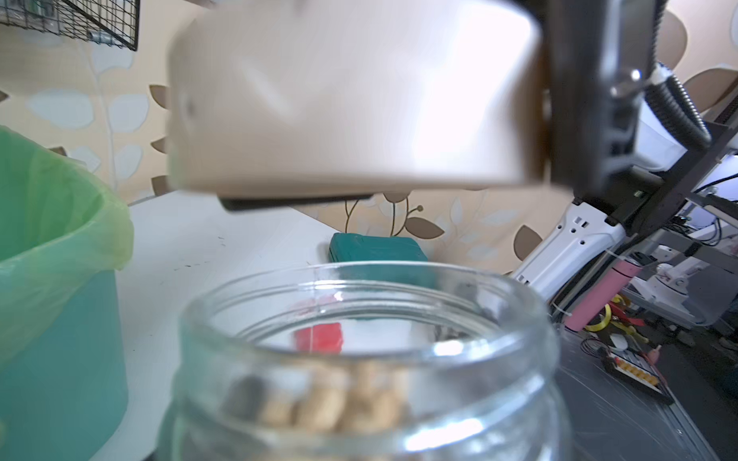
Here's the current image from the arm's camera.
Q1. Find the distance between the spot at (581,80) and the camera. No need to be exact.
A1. Approximately 6 centimeters.

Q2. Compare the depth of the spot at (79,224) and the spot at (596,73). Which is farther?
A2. The spot at (79,224) is deeper.

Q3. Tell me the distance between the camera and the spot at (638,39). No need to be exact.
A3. Around 7 centimeters.

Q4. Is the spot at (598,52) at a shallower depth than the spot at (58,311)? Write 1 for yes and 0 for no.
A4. 1

